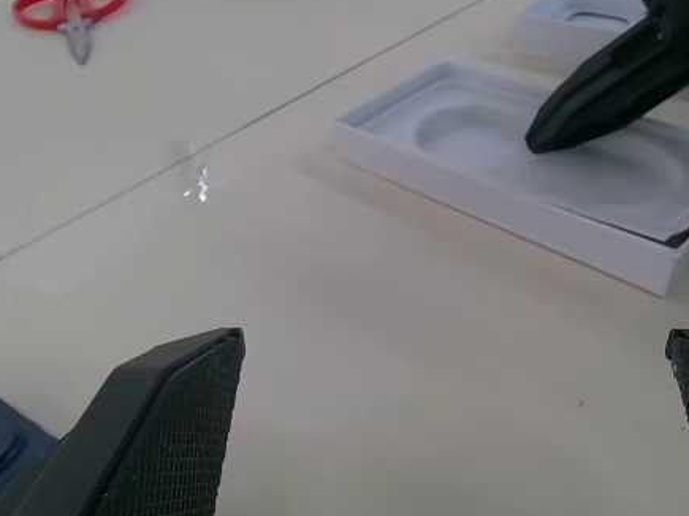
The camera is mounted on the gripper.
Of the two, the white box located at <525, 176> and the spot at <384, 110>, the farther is the spot at <384, 110>.
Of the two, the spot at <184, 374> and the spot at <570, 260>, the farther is the spot at <570, 260>.
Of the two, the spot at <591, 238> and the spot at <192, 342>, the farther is the spot at <591, 238>.
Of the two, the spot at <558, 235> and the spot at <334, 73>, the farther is the spot at <334, 73>.
